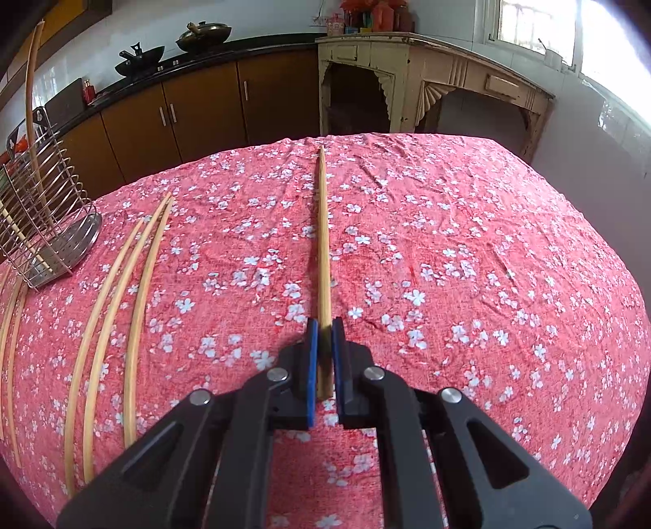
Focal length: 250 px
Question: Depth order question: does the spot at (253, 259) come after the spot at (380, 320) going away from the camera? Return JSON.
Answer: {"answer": true}

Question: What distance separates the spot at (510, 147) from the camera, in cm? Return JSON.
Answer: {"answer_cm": 84.9}

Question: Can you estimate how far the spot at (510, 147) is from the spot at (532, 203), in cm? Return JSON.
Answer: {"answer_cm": 100.4}

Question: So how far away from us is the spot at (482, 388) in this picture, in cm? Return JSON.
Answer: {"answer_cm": 10.1}

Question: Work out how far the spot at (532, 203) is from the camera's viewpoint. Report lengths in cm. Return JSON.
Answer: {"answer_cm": 22.7}

